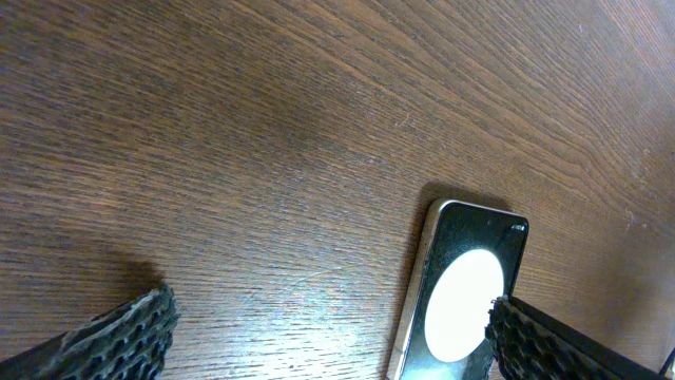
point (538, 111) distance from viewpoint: 185 millimeters.
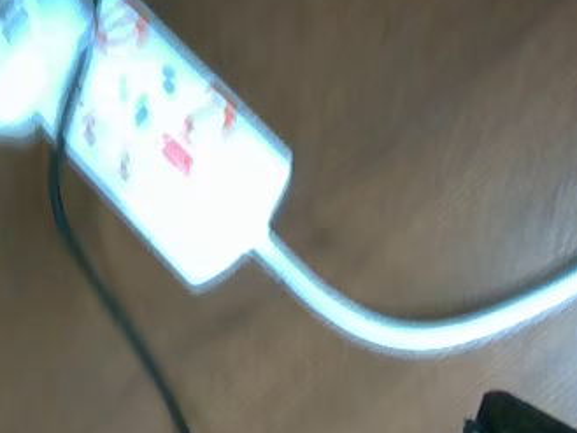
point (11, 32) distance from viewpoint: 208 millimeters.
